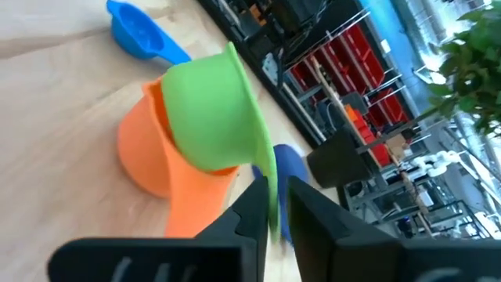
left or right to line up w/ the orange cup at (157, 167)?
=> left
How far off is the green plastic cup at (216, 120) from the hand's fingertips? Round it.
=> 0.05 m
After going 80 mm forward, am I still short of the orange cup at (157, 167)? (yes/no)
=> no
